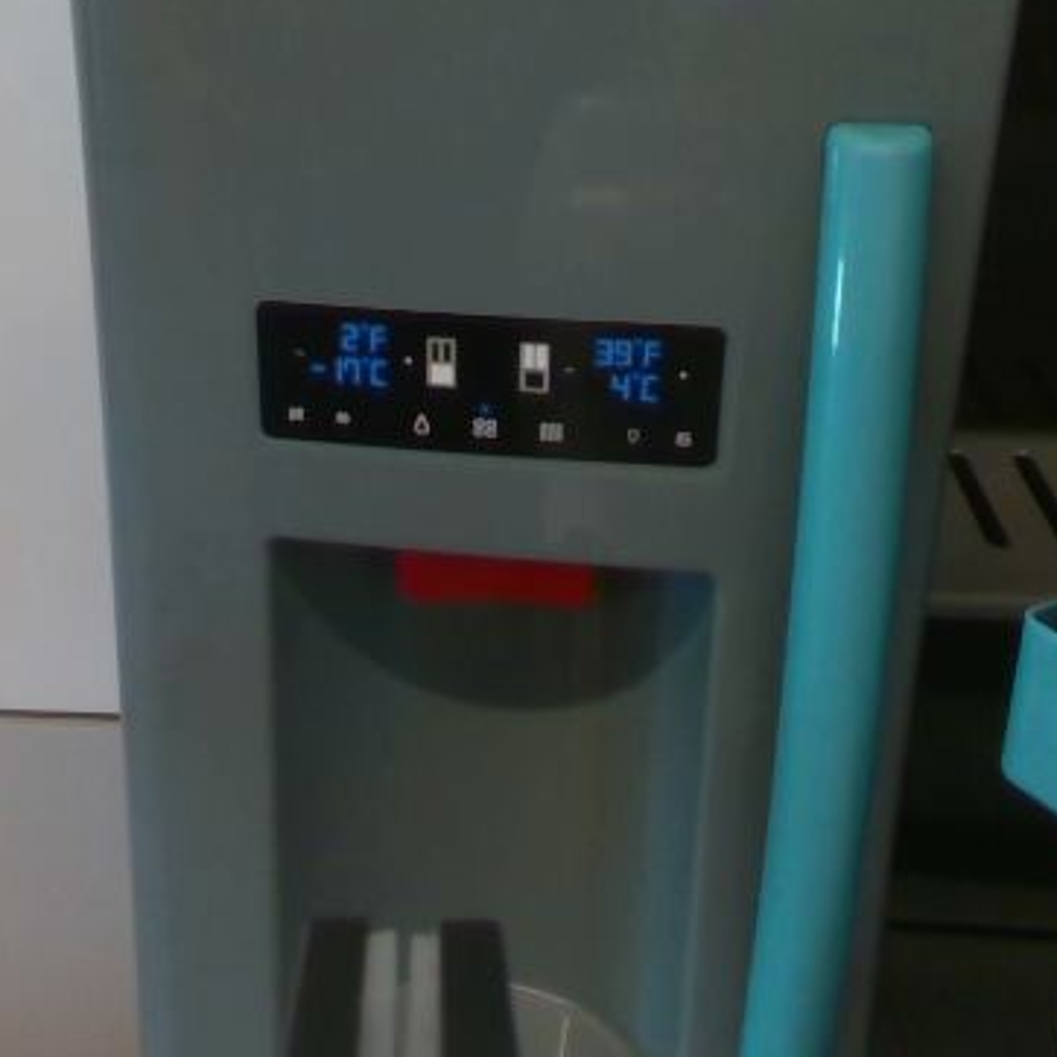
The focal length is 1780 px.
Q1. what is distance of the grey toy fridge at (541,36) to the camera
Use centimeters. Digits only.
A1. 31.4

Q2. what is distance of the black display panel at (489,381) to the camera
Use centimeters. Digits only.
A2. 34.2

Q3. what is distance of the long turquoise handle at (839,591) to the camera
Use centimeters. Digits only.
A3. 33.7

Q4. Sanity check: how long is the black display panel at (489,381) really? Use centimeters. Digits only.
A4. 8.9

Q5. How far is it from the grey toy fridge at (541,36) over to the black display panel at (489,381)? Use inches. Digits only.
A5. 2.6

